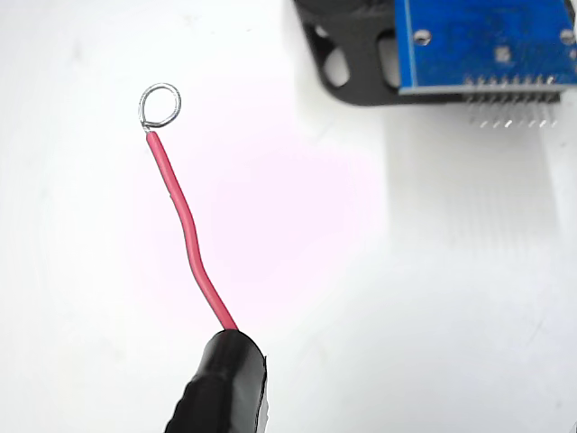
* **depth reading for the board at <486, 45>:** 25.1 cm
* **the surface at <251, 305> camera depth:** 31.3 cm
